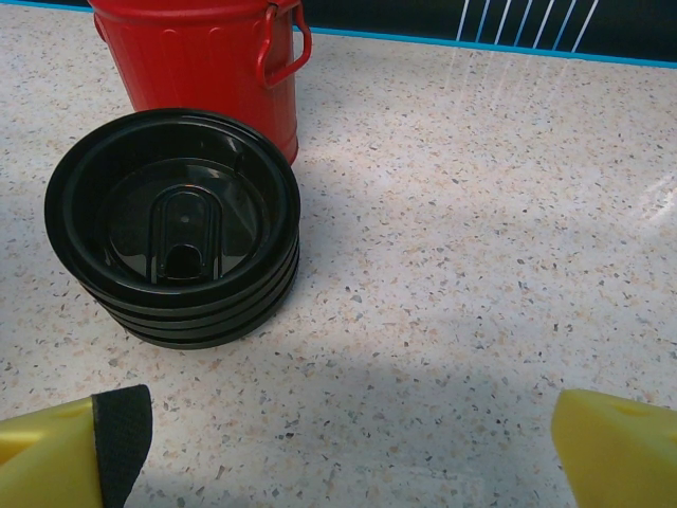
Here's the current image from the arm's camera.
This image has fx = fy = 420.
The z-distance from the camera to pixel 80,239 is 5.6 inches.
Pixel 417,337 has a depth from the camera of 7.4 inches.
The vector from pixel 80,239 to pixel 114,68 has a length of 9.9 inches.
The distance between the camera and pixel 575,148 comes out to 11.1 inches.
The distance separating pixel 542,33 and pixel 470,273 is roughly 12.0 inches.
The depth of pixel 408,327 is 7.5 inches.
The depth at pixel 114,68 is 12.9 inches.
